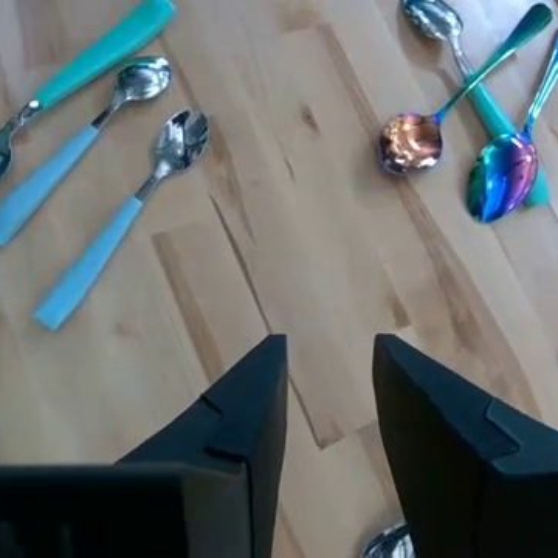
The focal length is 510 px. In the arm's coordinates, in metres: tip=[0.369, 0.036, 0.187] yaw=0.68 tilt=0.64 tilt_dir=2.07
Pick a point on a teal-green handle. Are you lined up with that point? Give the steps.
Teal-green handle: pixel (112, 44)
Where the gripper would land if lowered vertically: (268, 395)
Error right in the picture ≈ -0.104 m
Error up in the picture ≈ 0.214 m
Picture right, in the arm's axes = (cos(yaw), sin(yaw)) = (cos(0.68), sin(0.68)) = (0.778, 0.629)
Picture up, in the arm's axes = (-sin(yaw), cos(yaw)) = (-0.629, 0.778)
Move = error right · picture right + error up · picture up = -0.104 · (0.778, 0.629) + 0.214 · (-0.629, 0.778) = (-0.216, 0.101) m
Goal = tip + move = (0.369, 0.036) + (-0.216, 0.101) = (0.153, 0.137) m
Distance to move = √((-0.216)² + 0.101²) = 0.238 m
Lined up (within 0.02 m)? 0.238 ≥ 0.02, so no
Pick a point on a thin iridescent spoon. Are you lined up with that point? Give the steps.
Thin iridescent spoon: pixel (504, 172)
Where the gripper would land if lowered vertically: (268, 395)
Error right in the picture ≈ 0.162 m
Error up in the picture ≈ 0.152 m
Picture right, in the arm's axes = (cos(yaw), sin(yaw)) = (cos(0.68), sin(0.68)) = (0.778, 0.629)
Picture up, in the arm's axes = (-sin(yaw), cos(yaw)) = (-0.629, 0.778)
Move = error right · picture right + error up · picture up = 0.162 · (0.778, 0.629) + 0.152 · (-0.629, 0.778) = (0.030, 0.220) m
Goal = tip + move = (0.369, 0.036) + (0.030, 0.220) = (0.399, 0.256) m
Distance to move = √(0.030² + 0.220²) = 0.222 m
Lined up (within 0.02 m)? 0.222 ≥ 0.02, so no
